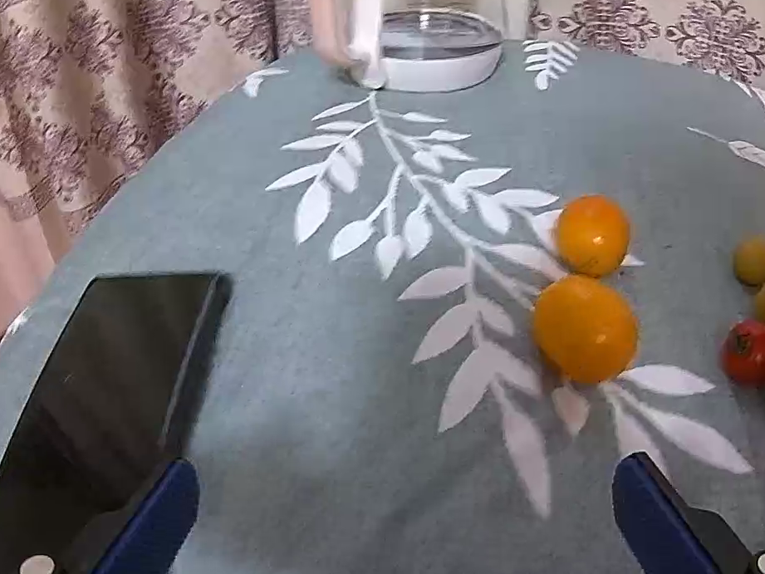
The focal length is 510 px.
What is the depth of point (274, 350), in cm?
20.1
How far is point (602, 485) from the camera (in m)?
0.16
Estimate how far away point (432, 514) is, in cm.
15.4
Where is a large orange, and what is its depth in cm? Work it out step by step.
Position in the image: (583, 324)
Opposite edges: (545, 288), (625, 368)
Apparent size = sqrt((625 - 545)**2 + (368 - 288)**2) = 113 px
True size ~ 4.3 cm
Depth = focal length * true size / apparent size = 510 * 4.3 / 113 = 19.4 cm
